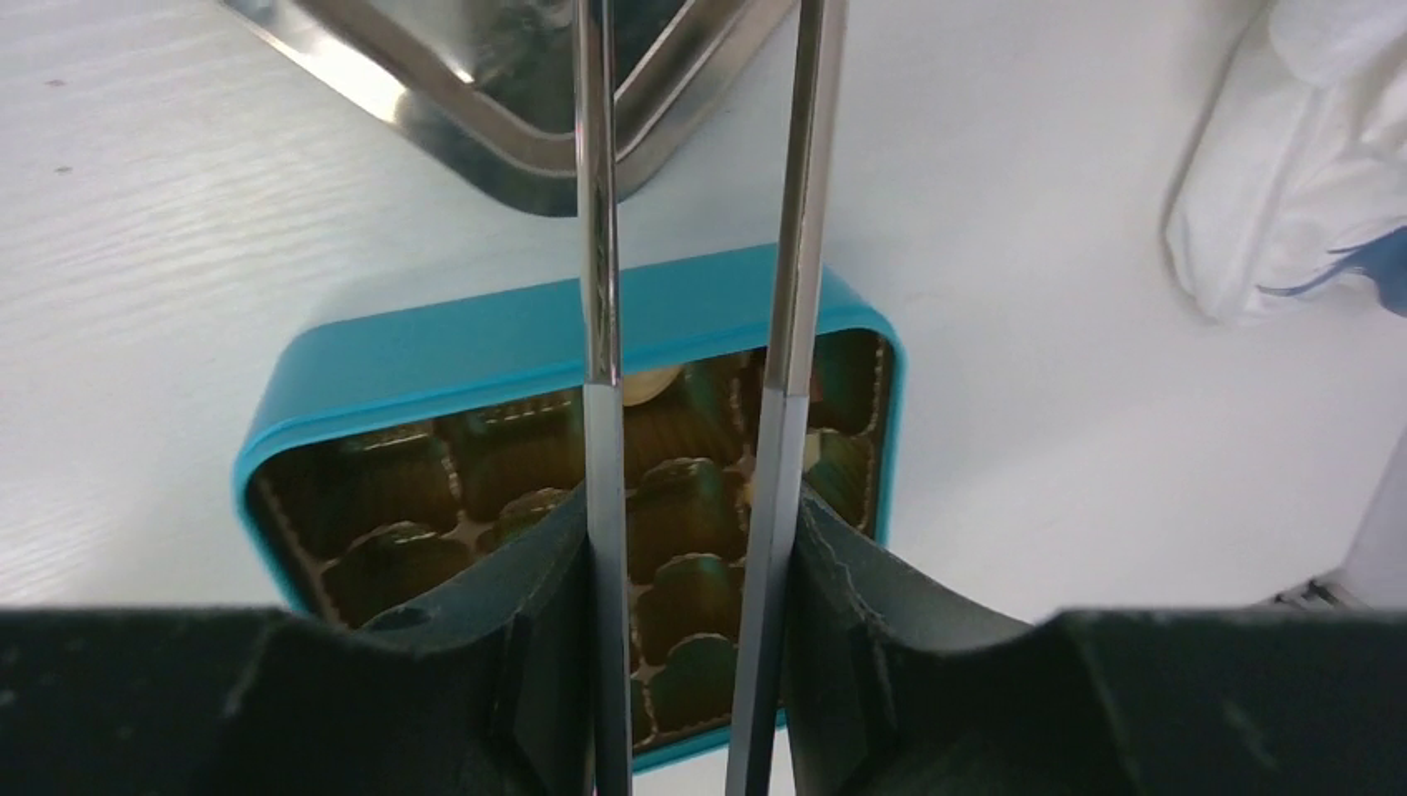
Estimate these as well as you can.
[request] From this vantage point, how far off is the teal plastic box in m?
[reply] The depth is 0.208 meters.
